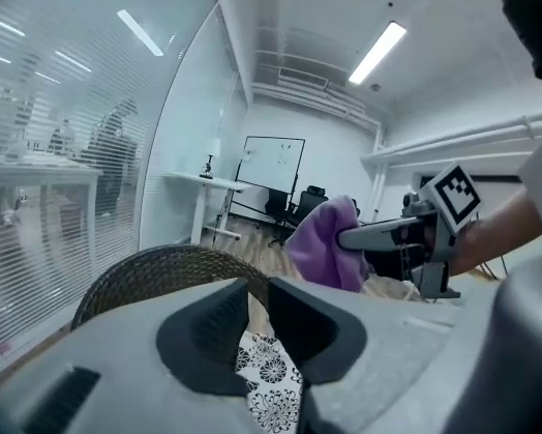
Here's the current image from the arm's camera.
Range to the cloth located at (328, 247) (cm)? 20.6
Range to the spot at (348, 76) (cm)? 213.5
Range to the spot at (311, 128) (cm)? 298.3
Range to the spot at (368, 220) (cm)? 328.1
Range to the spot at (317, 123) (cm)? 296.3
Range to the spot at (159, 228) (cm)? 120.6
